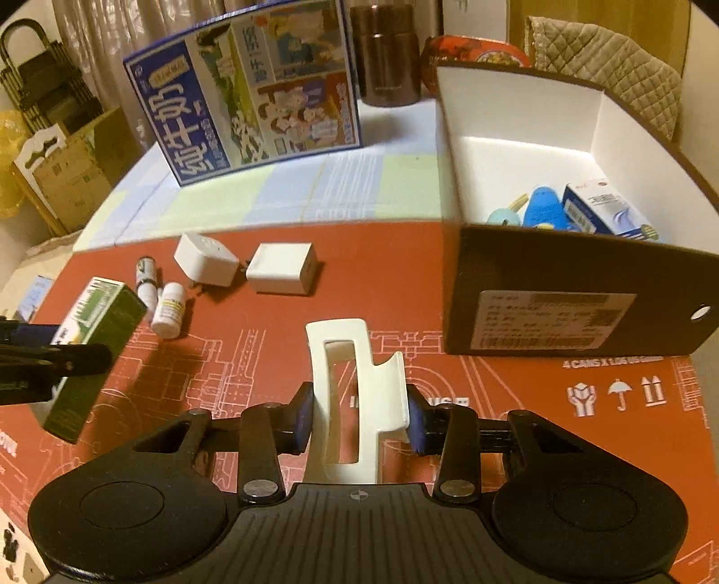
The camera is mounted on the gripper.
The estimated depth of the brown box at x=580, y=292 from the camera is 15.6 cm.
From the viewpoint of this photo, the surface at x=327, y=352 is 14.3 cm away.
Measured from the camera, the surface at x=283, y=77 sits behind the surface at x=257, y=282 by 4.6 cm.
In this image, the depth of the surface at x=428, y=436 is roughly 9.4 cm.
